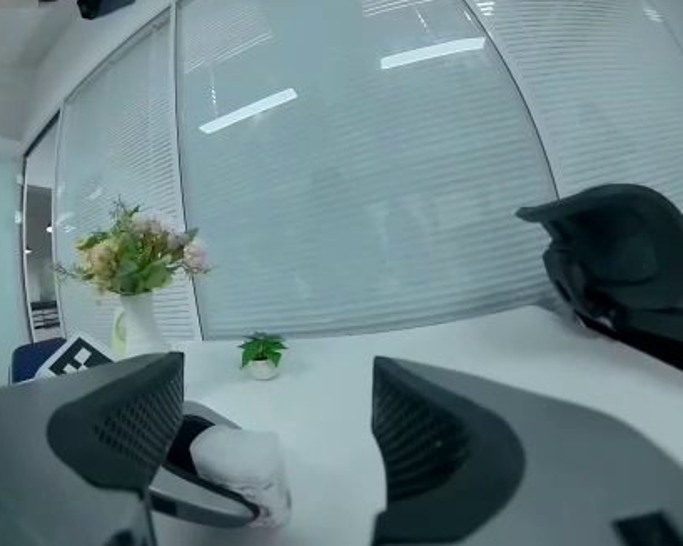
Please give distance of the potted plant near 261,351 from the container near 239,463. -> 28.0 centimeters.
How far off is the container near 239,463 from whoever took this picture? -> 16.3 centimeters.
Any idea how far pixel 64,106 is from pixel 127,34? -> 73.0 centimeters.
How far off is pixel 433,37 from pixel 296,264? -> 76.9 centimeters.
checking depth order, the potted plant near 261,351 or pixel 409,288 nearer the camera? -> The potted plant near 261,351.
